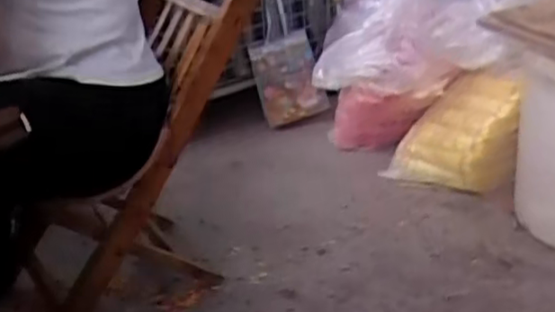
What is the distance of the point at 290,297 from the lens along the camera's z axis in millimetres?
1321

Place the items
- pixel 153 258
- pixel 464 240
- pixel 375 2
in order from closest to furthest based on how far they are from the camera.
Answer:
pixel 153 258, pixel 464 240, pixel 375 2

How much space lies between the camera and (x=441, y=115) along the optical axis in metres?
1.583

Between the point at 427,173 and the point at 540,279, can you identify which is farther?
the point at 427,173

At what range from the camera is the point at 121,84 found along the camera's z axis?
3.500 ft

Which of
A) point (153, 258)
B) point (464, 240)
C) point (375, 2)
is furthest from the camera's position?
point (375, 2)

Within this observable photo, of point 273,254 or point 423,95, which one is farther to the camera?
point 423,95

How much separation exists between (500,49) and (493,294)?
0.520m

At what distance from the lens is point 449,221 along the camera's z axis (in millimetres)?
1471

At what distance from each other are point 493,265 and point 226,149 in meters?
0.694

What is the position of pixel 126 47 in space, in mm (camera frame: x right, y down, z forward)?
(-233, -168, 1048)

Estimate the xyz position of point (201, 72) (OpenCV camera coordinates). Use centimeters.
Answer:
(-13.0, -14.2, 115.7)

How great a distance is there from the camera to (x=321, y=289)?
1.331 metres

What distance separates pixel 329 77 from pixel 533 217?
544mm

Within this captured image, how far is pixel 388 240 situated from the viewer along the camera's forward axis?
1423 millimetres

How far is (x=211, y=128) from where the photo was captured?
173.1 centimetres

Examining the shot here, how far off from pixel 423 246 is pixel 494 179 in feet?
0.809

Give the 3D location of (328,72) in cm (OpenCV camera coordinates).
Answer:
(11.8, -19.3, 157.4)

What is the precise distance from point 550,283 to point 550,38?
1.588 ft

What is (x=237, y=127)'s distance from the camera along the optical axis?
69.87 inches

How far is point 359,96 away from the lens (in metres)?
1.561

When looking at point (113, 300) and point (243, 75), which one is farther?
point (243, 75)

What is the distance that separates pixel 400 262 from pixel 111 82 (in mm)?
689
